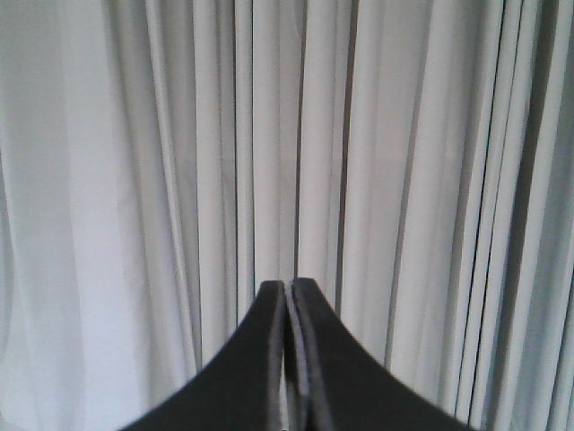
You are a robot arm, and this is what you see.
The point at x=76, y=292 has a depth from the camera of 101 cm.
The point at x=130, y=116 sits 94 cm from the camera.
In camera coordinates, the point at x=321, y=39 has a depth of 95 cm.
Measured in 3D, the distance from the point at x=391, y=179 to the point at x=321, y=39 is 35 cm.
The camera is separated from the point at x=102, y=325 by 101 cm.
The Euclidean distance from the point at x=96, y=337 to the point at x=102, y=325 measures 3 cm.
